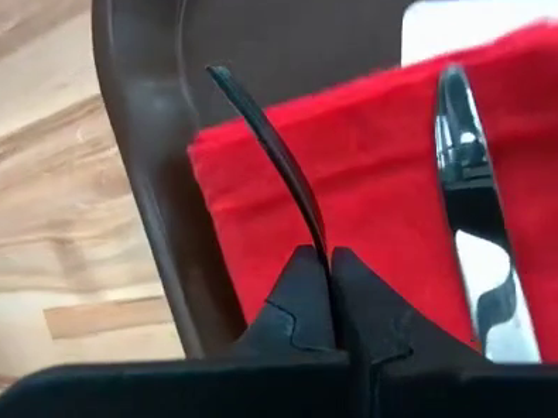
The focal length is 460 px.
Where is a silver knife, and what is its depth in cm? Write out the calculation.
Pixel: (497, 307)
Edges: (449, 225), (501, 212)
Apparent size = sqrt((501 - 449)**2 + (225 - 212)**2) = 54 px
Real size ~ 1.3 cm
Depth = focal length * real size / apparent size = 460 * 1.3 / 54 = 11.1 cm
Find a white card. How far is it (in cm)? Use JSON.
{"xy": [451, 24], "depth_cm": 12.6}
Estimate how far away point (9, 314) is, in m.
0.246
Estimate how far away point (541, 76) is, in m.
0.108
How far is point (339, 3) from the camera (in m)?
0.139
